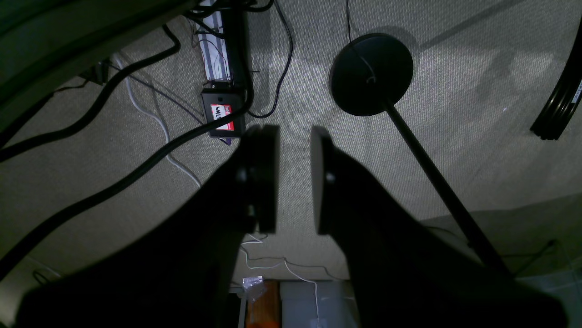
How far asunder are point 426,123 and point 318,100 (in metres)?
0.28

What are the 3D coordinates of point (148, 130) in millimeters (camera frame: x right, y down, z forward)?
(-371, -86, 643)

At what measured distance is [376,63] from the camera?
52.1 cm

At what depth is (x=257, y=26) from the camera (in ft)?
1.58

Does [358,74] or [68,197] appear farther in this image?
[68,197]

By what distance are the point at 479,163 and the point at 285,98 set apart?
591 millimetres

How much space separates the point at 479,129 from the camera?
639 millimetres

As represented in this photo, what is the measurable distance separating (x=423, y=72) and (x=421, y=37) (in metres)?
0.07

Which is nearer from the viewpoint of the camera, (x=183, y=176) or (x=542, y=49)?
(x=542, y=49)

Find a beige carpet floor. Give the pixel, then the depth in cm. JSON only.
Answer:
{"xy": [455, 137], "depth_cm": 65.3}

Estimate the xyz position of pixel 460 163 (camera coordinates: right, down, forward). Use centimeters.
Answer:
(48.3, -0.3, 71.1)

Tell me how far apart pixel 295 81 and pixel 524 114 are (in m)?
0.58

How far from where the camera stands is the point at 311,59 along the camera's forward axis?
527 millimetres

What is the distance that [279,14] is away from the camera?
471 mm

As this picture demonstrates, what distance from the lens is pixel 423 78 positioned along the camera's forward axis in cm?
55.1

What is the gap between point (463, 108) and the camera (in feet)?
1.97

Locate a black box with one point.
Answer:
[223,98]

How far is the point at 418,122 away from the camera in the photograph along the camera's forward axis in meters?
0.62
